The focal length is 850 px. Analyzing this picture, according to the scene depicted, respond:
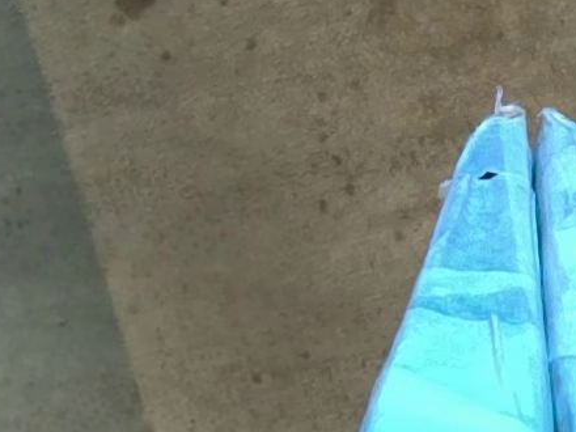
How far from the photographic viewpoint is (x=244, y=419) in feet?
1.978

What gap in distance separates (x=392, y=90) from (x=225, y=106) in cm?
10.5

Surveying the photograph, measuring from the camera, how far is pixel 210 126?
1.806 feet

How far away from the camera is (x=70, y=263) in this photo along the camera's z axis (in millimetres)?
595

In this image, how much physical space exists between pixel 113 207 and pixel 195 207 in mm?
54

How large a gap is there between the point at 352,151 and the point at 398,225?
5.7 centimetres

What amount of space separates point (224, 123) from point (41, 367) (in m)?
0.216

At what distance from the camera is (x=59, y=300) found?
603 millimetres

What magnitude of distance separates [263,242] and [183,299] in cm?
6.8

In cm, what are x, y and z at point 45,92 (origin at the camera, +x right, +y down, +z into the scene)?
(-14.8, -7.9, 56.5)

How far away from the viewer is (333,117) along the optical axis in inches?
20.99

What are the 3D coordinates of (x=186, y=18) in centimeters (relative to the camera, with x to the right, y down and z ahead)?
(-6.0, -12.2, 53.5)

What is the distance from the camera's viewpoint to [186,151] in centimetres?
55.8

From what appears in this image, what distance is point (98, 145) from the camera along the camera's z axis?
1.864ft

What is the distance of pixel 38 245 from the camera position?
595 millimetres

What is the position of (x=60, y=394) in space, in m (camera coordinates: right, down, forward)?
(-0.151, 0.122, 0.623)

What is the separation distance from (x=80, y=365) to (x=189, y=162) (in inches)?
6.49

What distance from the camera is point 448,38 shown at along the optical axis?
0.506 metres
